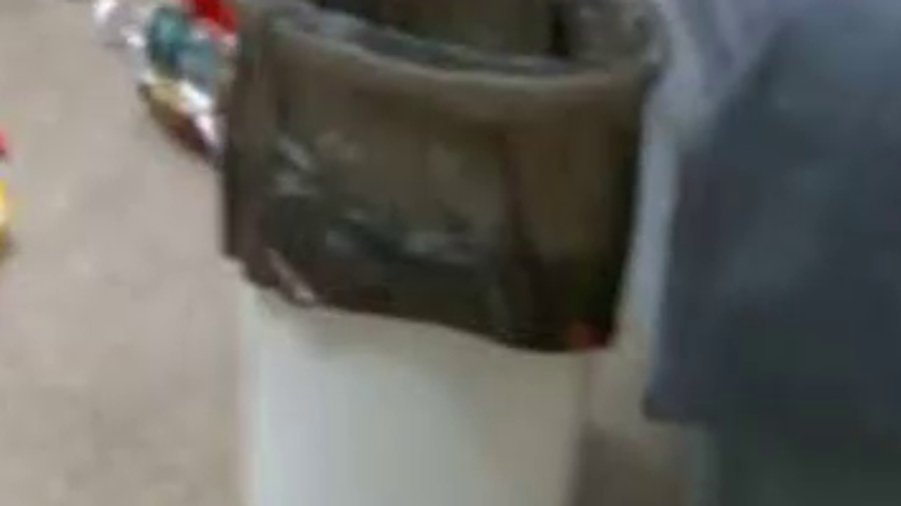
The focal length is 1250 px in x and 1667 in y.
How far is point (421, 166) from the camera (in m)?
0.60
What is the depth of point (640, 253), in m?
0.76
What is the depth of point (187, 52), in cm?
134.5
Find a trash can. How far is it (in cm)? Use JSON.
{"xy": [433, 92], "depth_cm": 58.2}
